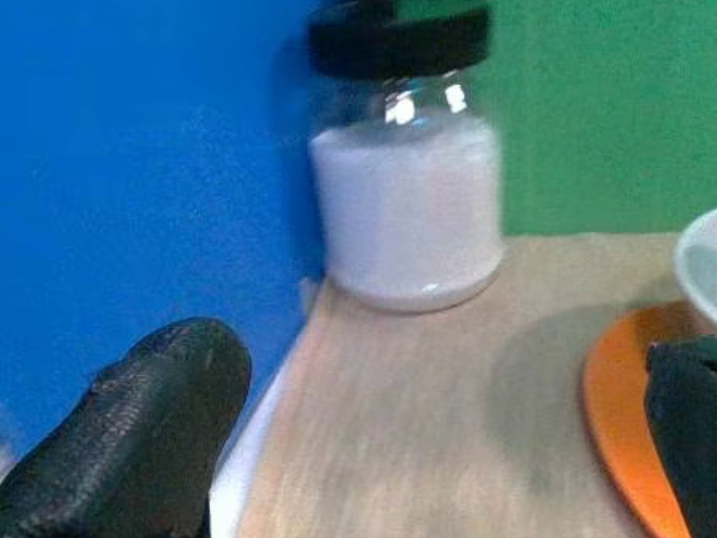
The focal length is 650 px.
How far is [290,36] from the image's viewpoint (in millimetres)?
353

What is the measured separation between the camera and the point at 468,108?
34.5 cm

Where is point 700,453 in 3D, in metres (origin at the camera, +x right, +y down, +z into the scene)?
(0.044, 0.024, 0.081)

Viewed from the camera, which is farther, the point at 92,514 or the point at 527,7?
the point at 527,7

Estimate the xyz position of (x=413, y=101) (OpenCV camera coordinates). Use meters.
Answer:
(0.027, -0.082, 0.328)

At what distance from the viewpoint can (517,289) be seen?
0.379m

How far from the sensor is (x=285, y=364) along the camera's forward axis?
338 mm

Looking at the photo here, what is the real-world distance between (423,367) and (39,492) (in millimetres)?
270

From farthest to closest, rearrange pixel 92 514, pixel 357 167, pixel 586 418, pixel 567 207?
pixel 567 207 → pixel 357 167 → pixel 586 418 → pixel 92 514

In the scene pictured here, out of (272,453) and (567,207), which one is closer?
(272,453)

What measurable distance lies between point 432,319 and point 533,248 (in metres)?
0.102

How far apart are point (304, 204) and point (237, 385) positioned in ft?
0.913

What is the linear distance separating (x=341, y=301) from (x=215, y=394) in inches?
11.66

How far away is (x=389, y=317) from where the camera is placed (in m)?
0.365

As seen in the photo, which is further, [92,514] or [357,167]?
[357,167]

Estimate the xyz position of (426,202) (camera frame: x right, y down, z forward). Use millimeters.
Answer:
(35, -34, 340)

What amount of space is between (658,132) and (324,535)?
307 mm

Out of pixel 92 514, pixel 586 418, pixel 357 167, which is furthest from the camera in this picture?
pixel 357 167

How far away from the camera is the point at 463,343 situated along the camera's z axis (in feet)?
1.102

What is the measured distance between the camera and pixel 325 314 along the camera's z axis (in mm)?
374

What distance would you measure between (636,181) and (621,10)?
103 mm

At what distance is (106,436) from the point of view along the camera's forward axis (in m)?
0.066

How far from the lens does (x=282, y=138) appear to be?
0.341 m
